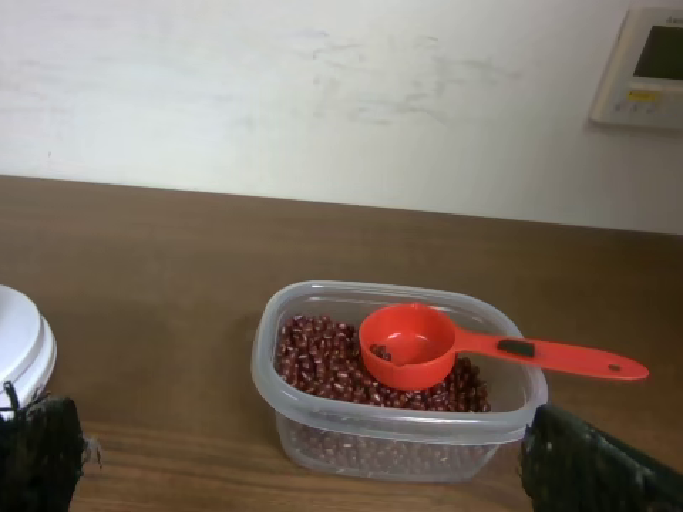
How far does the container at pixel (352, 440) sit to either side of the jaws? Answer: To line the gripper up with the container at pixel (352, 440), it needs to move 2.2 centimeters right.
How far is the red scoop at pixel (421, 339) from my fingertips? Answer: Right now, the red scoop at pixel (421, 339) is 21.4 centimeters from the gripper tips.
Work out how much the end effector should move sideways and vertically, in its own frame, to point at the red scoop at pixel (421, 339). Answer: In the end effector's frame, pointing the fingers straight at the red scoop at pixel (421, 339) calls for a shift of 7.1 centimeters right and 10.0 centimeters down.
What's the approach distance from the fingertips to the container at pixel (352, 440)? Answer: The forward offset of the container at pixel (352, 440) from the gripper's fingertips along the approach axis is 10.7 centimeters.
